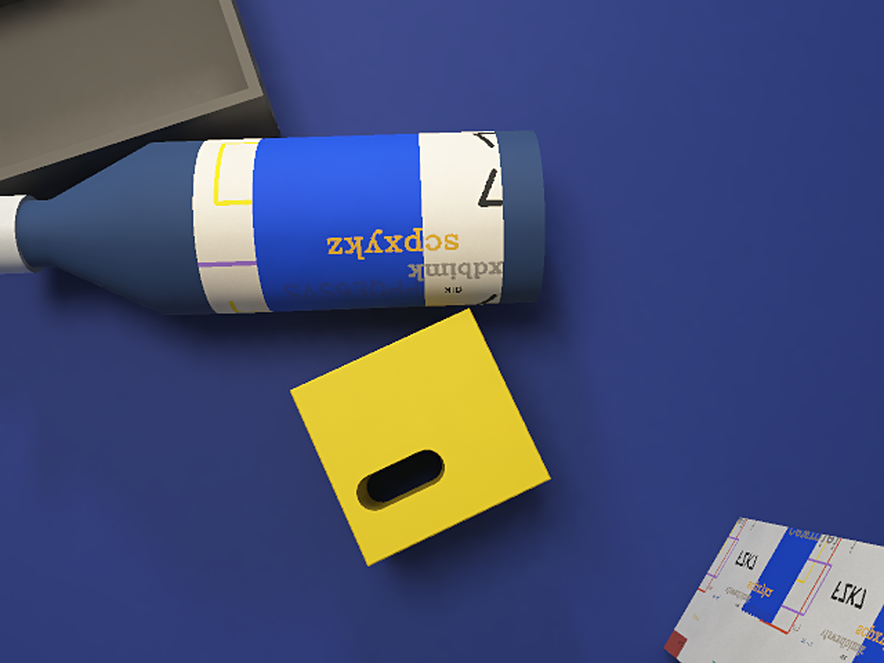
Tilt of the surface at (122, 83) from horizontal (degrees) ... 0°
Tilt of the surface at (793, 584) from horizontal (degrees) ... 90°
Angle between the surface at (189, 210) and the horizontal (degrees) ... 4°
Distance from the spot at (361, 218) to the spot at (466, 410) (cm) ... 8 centimetres
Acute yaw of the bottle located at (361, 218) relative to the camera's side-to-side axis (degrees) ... 2°
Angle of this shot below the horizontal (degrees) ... 82°
